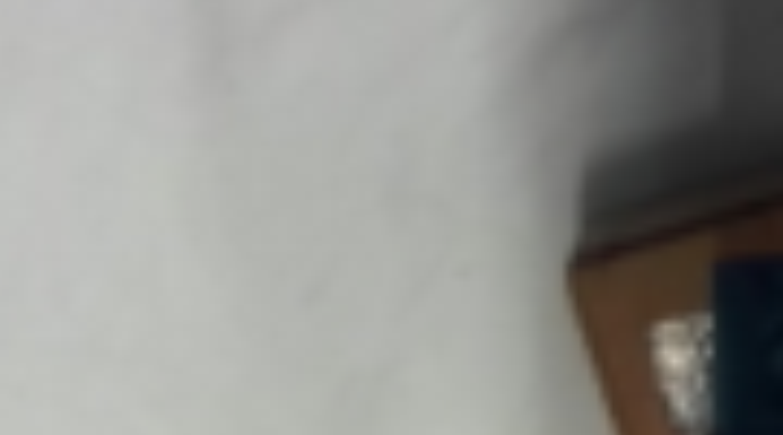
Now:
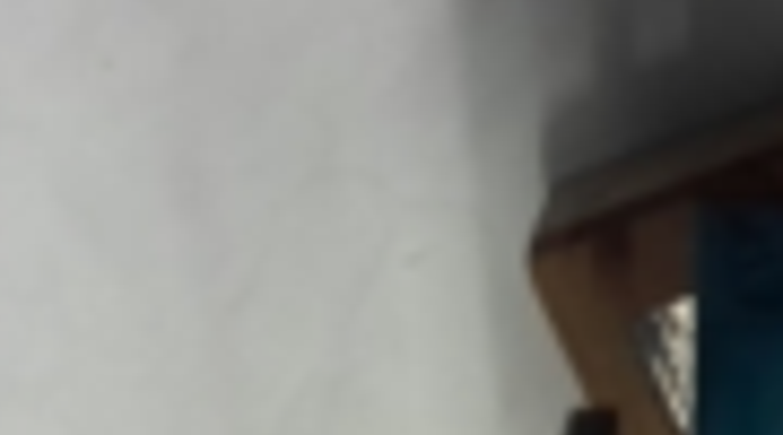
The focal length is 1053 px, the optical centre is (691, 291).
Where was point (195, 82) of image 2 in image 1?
[302, 109]
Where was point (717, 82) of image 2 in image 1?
[730, 145]
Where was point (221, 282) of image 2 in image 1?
[299, 277]
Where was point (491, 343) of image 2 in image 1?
[520, 348]
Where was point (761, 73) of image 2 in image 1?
[766, 141]
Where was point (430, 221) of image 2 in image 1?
[481, 240]
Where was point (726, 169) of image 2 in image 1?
[735, 212]
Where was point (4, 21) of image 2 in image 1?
[151, 46]
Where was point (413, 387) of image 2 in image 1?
[449, 380]
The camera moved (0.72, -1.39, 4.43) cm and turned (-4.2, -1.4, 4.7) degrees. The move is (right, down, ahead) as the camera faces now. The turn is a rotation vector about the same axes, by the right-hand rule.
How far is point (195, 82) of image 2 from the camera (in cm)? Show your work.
In image 1: (302, 109)
Lens distortion: small
With the camera's turn undone = (302, 109) rotated by (4.2, 1.4, -4.7) degrees = (309, 62)
Parallax in x = 309 - 195 = 114 px
Pixels from centre = 309 - 691 = -382 px
Depth = (focal length * move right - pixels from centre * move ahead) / parallax = (1053 * 0.72 - (-382) * 4.43) / 114 = (758.16 - (-1692.26)) / 114 = 2450.42 / 114 = 21.5 cm
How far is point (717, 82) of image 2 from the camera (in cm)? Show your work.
In image 1: (730, 145)
Lens distortion: small
With the camera's turn undone = (730, 145) rotated by (4.2, 1.4, -4.7) degrees = (741, 61)
Parallax in x = 741 - 717 = 24 px
Pixels from centre = 741 - 691 = 50 px
Depth = (focal length * move right - pixels from centre * move ahead) / parallax = (1053 * 0.72 - 50 * 4.43) / 24 = (758.16 - 221.5) / 24 = 536.66 / 24 = 22.4 cm
